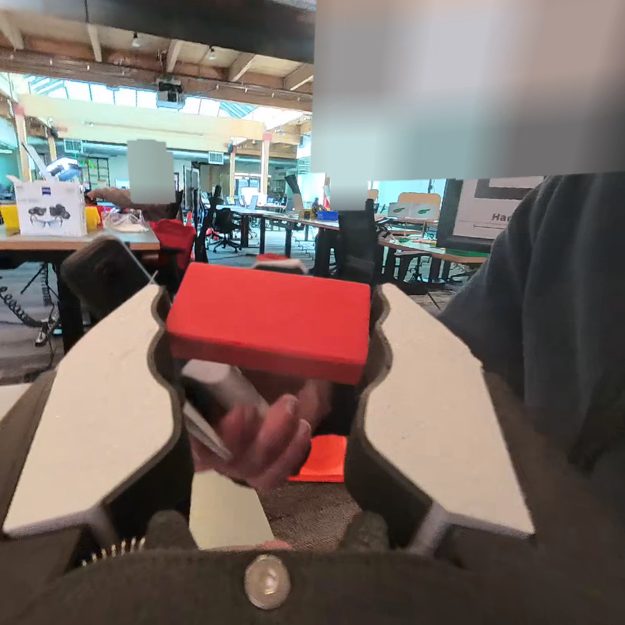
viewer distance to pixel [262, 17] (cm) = 372.6
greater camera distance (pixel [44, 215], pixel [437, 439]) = pixel [44, 215]
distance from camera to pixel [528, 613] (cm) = 5.2
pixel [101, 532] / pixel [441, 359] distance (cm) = 7.8
